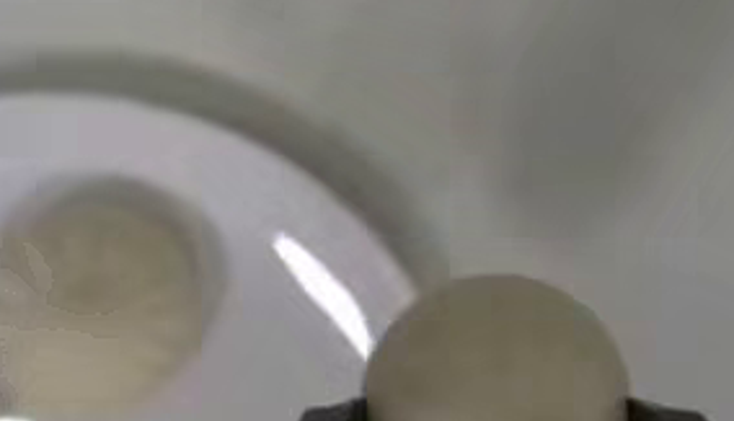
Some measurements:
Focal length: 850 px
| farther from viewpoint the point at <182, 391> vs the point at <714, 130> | point at <714, 130> |
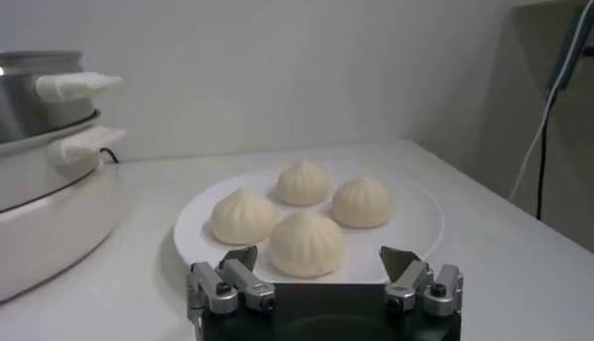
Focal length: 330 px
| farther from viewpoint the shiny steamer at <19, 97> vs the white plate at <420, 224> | white plate |
